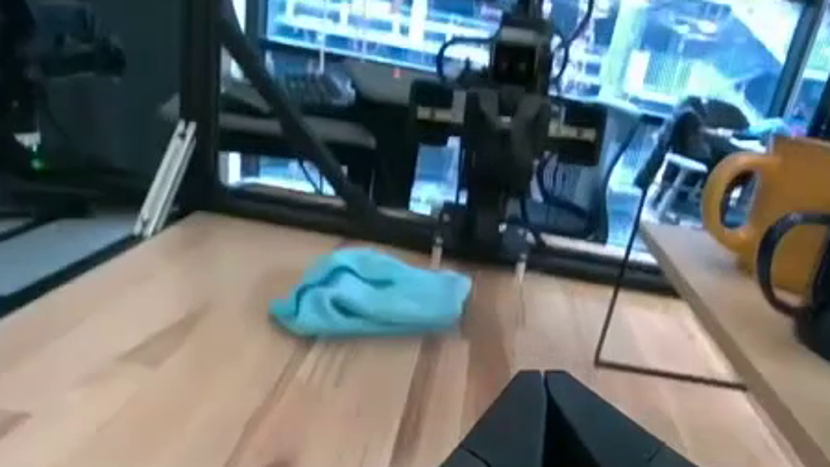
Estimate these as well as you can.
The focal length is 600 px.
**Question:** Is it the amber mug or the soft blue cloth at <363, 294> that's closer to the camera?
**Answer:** amber mug

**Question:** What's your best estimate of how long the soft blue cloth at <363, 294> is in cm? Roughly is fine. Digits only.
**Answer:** 17

